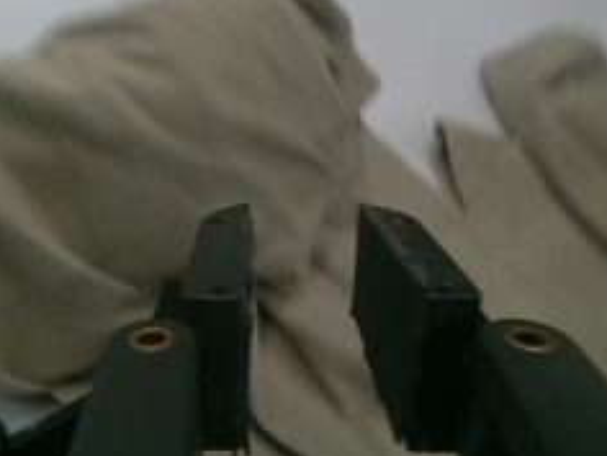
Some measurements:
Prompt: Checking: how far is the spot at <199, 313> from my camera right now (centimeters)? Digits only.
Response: 7.4

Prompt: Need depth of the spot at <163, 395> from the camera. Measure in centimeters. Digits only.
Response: 5.8

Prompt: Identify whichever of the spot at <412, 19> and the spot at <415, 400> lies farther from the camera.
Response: spot at <412, 19>

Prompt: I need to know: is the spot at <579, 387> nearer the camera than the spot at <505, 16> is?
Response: yes

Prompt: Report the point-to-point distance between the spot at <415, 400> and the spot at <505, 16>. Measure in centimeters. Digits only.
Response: 36.3

